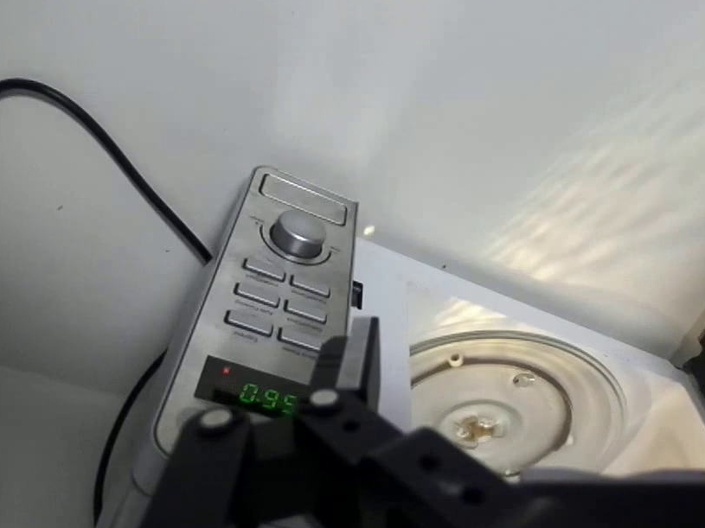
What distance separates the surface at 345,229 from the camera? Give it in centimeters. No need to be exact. 41 cm or so.
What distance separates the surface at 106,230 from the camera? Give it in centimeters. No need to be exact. 49 cm or so.
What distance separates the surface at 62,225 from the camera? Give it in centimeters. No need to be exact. 49 cm or so.
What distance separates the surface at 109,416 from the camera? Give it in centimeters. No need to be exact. 59 cm or so.
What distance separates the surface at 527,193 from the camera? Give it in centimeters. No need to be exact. 44 cm or so.
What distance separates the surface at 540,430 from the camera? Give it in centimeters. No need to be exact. 55 cm or so.
